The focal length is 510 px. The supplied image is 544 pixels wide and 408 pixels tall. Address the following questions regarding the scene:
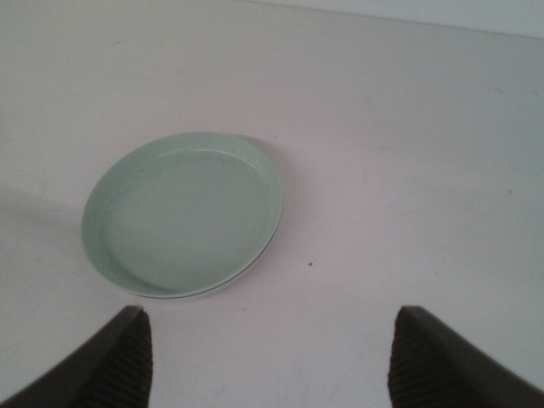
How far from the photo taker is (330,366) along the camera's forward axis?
1.292 feet

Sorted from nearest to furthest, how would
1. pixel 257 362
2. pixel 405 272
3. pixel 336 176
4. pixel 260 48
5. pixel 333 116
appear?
pixel 257 362
pixel 405 272
pixel 336 176
pixel 333 116
pixel 260 48

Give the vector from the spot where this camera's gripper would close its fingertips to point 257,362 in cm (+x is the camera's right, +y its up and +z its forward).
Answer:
(-1.1, -9.2, 28.1)

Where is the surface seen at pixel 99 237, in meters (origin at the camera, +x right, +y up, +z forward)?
(-0.160, -0.031, 0.469)

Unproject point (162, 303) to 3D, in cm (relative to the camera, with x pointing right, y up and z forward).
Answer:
(-9.4, -8.5, 43.7)

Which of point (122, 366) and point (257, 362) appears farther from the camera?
point (257, 362)

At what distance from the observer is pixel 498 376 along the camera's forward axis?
0.086m

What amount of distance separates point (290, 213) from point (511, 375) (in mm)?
395

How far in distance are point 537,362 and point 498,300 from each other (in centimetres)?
5.1

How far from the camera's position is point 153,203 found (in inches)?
19.43

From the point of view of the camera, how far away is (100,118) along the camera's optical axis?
57.6 centimetres

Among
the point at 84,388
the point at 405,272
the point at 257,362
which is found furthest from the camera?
the point at 405,272

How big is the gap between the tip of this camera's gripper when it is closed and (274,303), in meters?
0.314

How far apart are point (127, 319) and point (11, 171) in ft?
1.668

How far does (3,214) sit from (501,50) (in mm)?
558

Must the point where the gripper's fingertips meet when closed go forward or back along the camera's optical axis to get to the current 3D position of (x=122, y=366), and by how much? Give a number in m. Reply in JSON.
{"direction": "back", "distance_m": 0.026}

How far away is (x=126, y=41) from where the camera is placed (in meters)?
0.658

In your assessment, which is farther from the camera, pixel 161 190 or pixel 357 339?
pixel 161 190

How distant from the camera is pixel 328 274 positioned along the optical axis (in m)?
0.440

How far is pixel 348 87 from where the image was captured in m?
0.571

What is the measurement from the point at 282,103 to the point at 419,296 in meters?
0.259

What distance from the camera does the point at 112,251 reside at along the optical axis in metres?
0.464

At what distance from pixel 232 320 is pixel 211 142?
189 mm

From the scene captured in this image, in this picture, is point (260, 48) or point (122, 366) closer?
point (122, 366)

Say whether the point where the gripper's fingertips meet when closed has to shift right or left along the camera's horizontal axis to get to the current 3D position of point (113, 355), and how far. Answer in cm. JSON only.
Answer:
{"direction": "left", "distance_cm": 2.8}

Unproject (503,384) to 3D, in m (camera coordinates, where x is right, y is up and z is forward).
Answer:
(0.036, -0.029, 0.083)

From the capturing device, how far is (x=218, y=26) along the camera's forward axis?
2.167ft
